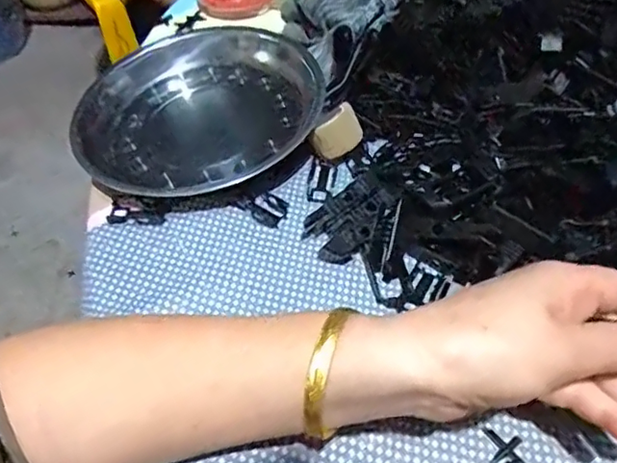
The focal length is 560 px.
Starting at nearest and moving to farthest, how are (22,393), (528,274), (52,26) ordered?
1. (528,274)
2. (22,393)
3. (52,26)

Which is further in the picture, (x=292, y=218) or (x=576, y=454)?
(x=292, y=218)

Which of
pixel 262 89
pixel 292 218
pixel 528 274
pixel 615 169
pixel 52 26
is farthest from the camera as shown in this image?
pixel 52 26

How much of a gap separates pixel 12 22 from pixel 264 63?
88.12 inches

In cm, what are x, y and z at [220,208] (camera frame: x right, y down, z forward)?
(-6.1, -1.6, 39.0)

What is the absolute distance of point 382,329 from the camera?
0.219 metres

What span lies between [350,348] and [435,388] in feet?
0.115

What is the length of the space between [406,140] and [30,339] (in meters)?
0.277

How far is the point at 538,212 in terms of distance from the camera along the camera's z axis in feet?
1.038

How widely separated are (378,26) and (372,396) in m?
0.275

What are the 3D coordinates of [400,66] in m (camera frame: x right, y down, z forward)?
(0.070, -0.124, 0.428)

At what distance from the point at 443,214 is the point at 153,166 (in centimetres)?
22.6

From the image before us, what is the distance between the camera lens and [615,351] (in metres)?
0.211

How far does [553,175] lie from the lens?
0.319 meters

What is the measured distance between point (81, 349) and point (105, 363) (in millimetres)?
15

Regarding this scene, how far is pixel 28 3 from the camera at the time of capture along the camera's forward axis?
226.1 centimetres

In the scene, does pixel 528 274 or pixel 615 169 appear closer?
pixel 528 274

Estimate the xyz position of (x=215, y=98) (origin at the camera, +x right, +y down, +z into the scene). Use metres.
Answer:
(-0.078, -0.112, 0.476)

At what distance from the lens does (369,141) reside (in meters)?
0.416

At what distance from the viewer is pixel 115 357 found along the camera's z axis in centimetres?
25.7

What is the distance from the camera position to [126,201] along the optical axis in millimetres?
393

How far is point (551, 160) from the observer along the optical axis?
0.322 metres

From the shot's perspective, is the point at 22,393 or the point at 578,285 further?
the point at 22,393
